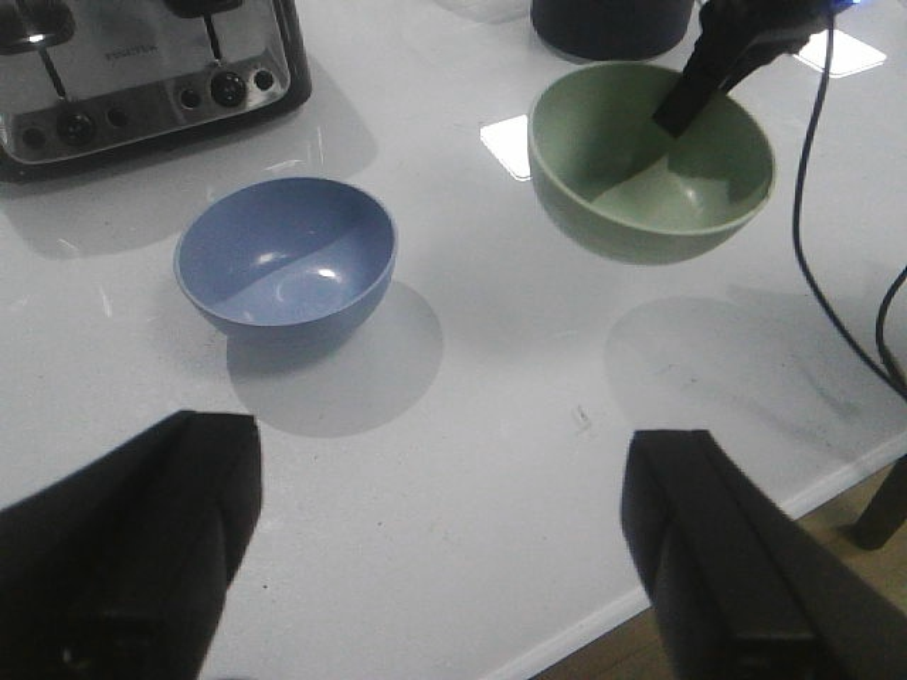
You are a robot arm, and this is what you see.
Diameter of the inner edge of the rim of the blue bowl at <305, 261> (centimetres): 12.9
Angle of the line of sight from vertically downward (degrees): 39
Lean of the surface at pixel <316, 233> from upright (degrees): 35
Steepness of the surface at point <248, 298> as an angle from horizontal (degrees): 18
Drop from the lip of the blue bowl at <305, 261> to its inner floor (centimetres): 5.4
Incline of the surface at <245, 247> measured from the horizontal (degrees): 60
